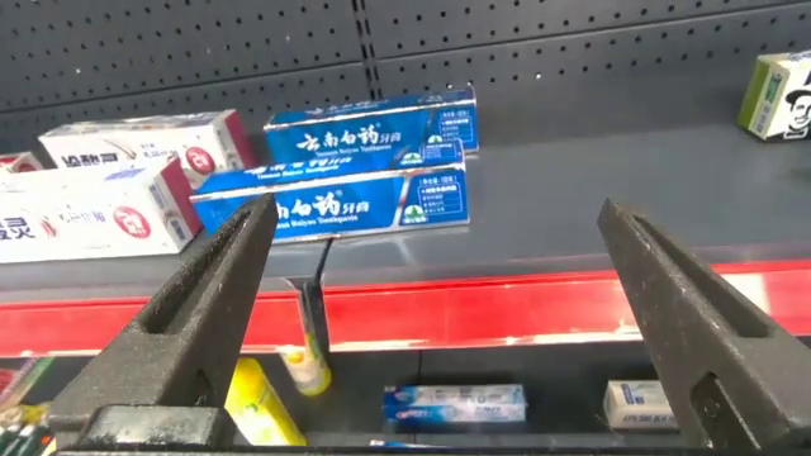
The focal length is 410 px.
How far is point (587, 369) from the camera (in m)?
0.650
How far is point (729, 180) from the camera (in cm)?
27.5
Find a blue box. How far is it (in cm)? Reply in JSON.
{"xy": [345, 195], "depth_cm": 27.0}
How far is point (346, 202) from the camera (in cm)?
27.2
